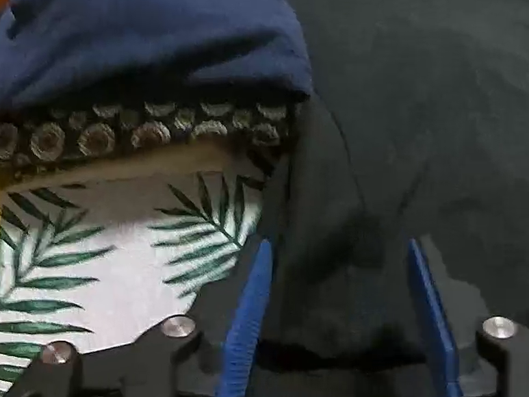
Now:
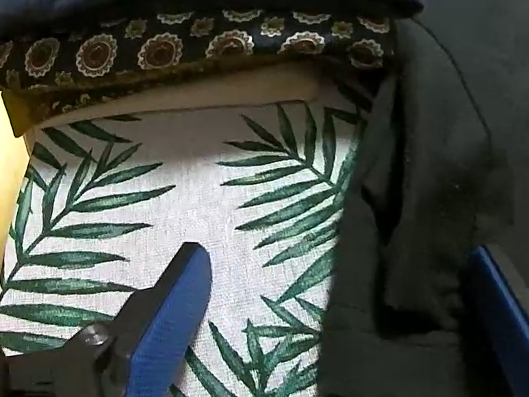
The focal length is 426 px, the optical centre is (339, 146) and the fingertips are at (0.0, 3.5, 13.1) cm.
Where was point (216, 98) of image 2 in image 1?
[147, 169]
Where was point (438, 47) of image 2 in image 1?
[332, 123]
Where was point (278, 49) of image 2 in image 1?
[190, 137]
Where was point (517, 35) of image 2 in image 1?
[413, 102]
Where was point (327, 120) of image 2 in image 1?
[238, 188]
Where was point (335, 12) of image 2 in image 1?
[238, 102]
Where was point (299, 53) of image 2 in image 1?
[210, 137]
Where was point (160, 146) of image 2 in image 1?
[103, 211]
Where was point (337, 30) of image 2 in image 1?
[238, 119]
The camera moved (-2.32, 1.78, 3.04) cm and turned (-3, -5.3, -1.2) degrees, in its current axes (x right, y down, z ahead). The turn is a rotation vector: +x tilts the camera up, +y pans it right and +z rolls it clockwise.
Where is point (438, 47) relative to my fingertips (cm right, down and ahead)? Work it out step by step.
Same point in image 1: (332, 123)
Lens distortion: small
Without the rotation = (332, 123) rotated by (3, 5.3, 1.2) degrees = (372, 101)
Disparity in x = 372 - 438 = -66 px
Pixels from centre = 372 - 339 = 33 px
Depth = (focal length · move right - pixels from centre · move ahead) / disparity = (426 · (-2.32) - 33 · 3.04) / (-66) = (-988.32 - 100.32) / (-66) = -1088.64 / (-66) = 16.5 cm
Right of the camera ≈ 4.0 cm
Down from the camera ≈ -4.0 cm
From the fingertips = (right, down, depth) - fingertips = (4.0, -4.0, 16.5) - (0.0, 3.5, 13.1) = (4.0, -7.5, 3.4) cm
Would the fingertips close on that exact spot? no
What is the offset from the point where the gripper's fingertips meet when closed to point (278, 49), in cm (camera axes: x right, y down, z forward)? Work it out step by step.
Same point in image 1: (190, 137)
Lens distortion: small
Without the rotation = (190, 137) rotated by (3, 5.3, 1.2) degrees = (233, 113)
Disparity in y = 113 - 49 = 64 px
Pixels from centre = 113 - 146 = -33 px
Depth = (focal length · move down - pixels from centre · move ahead) / disparity = (426 · 1.78 - (-33) · 3.04) / 64 = (758.28 - (-100.32)) / 64 = 858.6 / 64 = 13.4 cm
Right of the camera = (x - centre x) · depth / focal length = (278 - 339) · 13.4 / 426 = -1.9 cm
Down from the camera = (y - centre y) · depth / focal length = (49 - 146) · 13.4 / 426 = -3.1 cm
From the fingertips = (right, down, depth) - fingertips = (-1.9, -3.1, 13.4) - (0.0, 3.5, 13.1) = (-1.9, -6.6, 0.3) cm
Would the fingertips close on that exact spot? no
